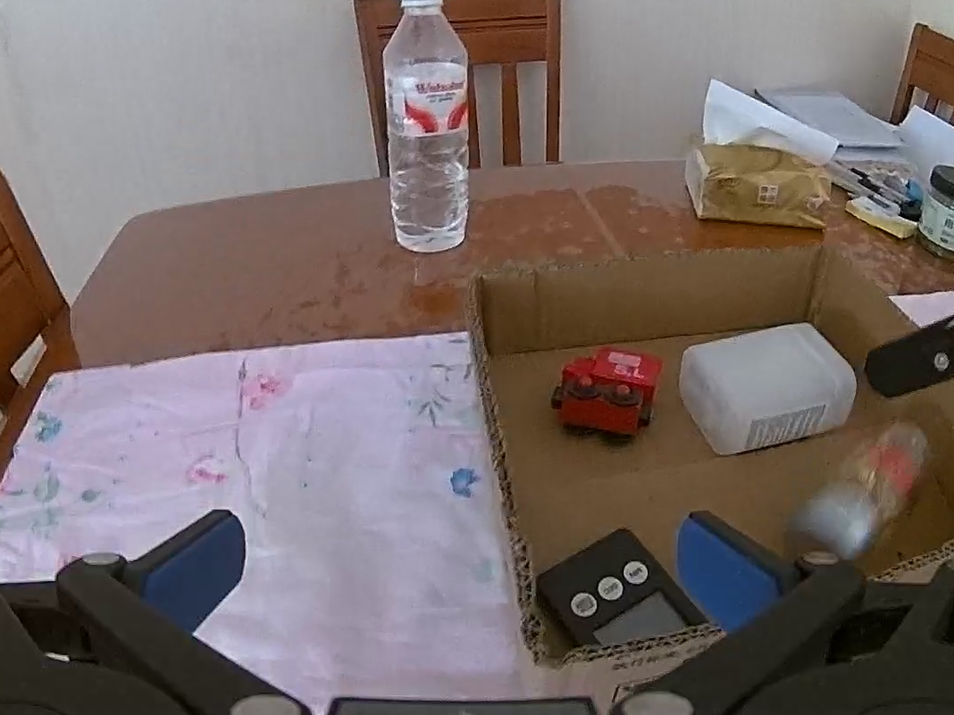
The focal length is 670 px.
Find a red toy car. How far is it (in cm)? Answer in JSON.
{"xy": [605, 390], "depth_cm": 34.0}
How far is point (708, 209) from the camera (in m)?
0.576
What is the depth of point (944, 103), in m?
1.130
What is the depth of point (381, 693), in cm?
25.1
